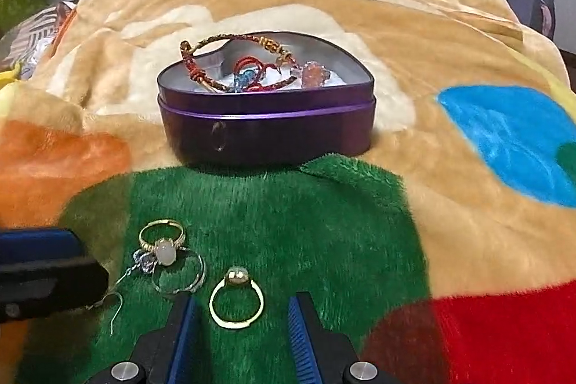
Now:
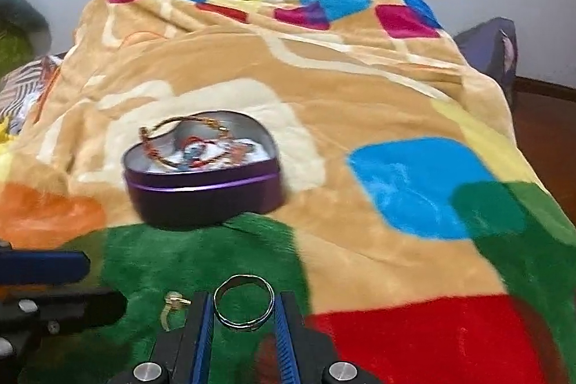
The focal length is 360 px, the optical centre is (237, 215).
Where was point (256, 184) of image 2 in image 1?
[341, 115]
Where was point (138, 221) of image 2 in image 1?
[176, 163]
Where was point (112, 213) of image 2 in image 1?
[141, 153]
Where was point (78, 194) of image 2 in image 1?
[95, 130]
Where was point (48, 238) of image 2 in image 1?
[54, 187]
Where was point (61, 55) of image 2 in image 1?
[78, 0]
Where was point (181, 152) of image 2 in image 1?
[234, 76]
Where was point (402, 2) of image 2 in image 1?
out of view
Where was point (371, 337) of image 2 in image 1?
[506, 330]
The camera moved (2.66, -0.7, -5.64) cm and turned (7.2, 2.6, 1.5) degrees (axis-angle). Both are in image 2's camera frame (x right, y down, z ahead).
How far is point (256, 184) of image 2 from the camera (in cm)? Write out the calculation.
In image 1: (341, 115)
Lens distortion: too large to triangulate
Depth ≈ 20.3 cm
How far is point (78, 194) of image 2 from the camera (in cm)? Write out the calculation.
In image 1: (95, 130)
Lens distortion: too large to triangulate
Depth ≈ 25.5 cm
